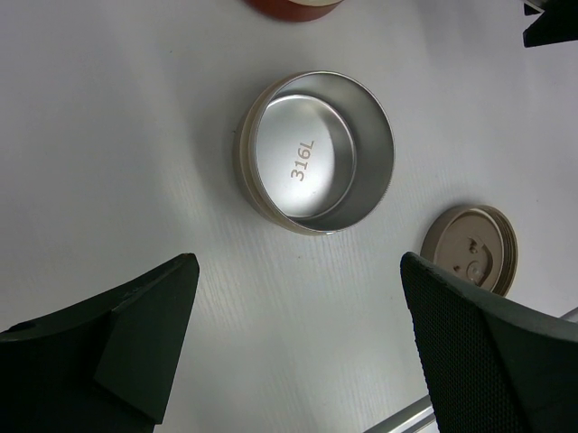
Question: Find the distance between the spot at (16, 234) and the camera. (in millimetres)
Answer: 219 millimetres

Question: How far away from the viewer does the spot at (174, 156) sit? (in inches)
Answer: 9.9 inches

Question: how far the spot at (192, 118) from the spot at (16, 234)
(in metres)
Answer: 0.135 metres

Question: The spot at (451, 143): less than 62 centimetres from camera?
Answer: yes

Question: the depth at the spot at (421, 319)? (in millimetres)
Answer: 123 millimetres

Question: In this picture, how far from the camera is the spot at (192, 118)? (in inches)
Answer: 10.0 inches

